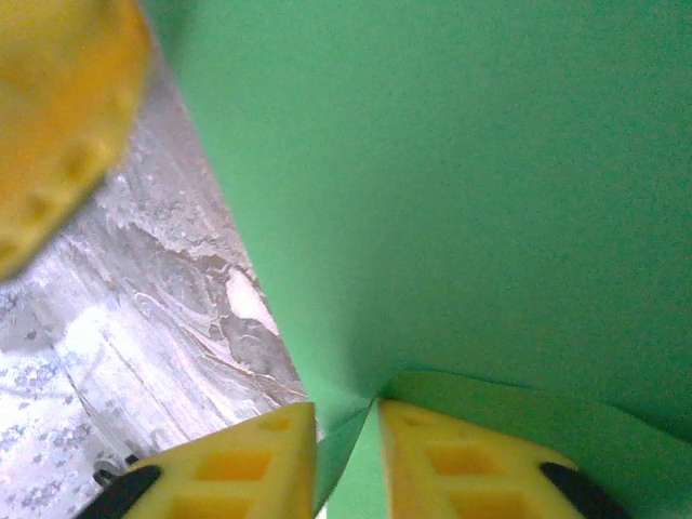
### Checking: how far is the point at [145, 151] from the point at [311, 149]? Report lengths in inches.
Approx. 2.7 in.

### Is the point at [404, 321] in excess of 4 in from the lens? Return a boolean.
False

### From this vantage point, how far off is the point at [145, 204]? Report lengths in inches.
Approx. 5.3 in.

